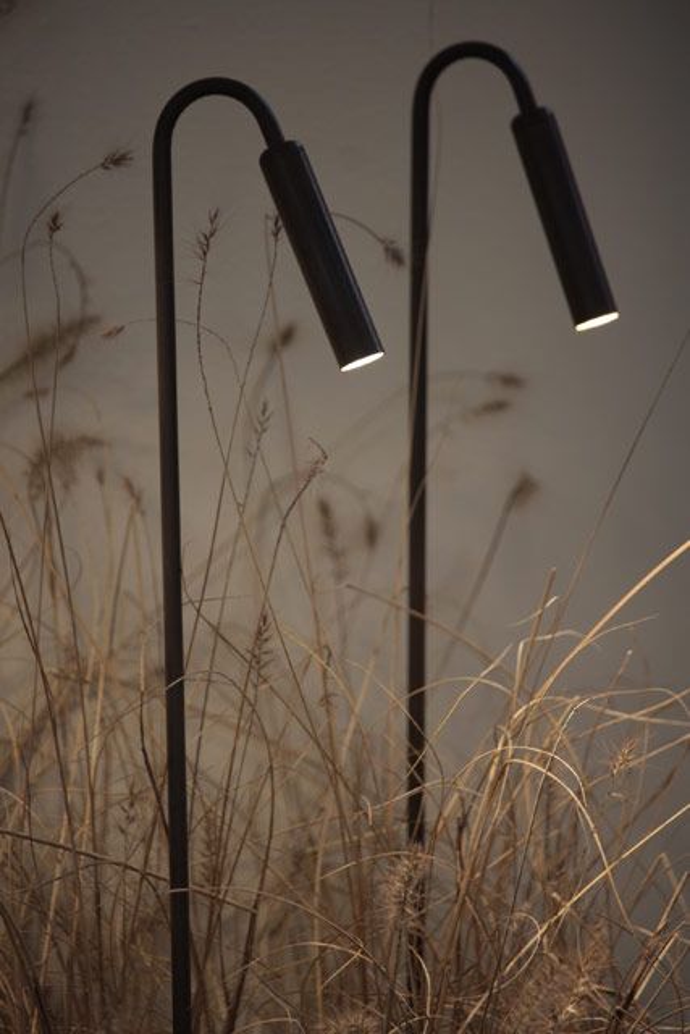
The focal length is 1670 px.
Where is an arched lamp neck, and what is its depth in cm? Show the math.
Location: (217, 91)
Opposite edges: (162, 110), (269, 107)
Size in pixels = sqrt((269 - 162)**2 + (110 - 107)**2) = 107 px
Real size ~ 8.3 cm
Depth = focal length * real size / size in pixels = 1670 * 8.3 / 107 = 129.5 cm
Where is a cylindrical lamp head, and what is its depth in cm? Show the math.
Location: (320, 254)
Opposite edges: (277, 144), (364, 364)
Size in pixels = sqrt((364 - 277)**2 + (364 - 144)**2) = 237 px
Real size ~ 17.2 cm
Depth = focal length * real size / size in pixels = 1670 * 17.2 / 237 = 121.2 cm
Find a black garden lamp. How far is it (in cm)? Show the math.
Location: (576, 288)
Opposite edges: (408, 831), (524, 75)
Size in pixels = sqrt((524 - 408)**2 + (831 - 75)**2) = 765 px
Real size ~ 59.0 cm
Depth = focal length * real size / size in pixels = 1670 * 59.0 / 765 = 128.8 cm
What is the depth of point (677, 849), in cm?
176.4
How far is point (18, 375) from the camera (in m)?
1.673
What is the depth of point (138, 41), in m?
1.664
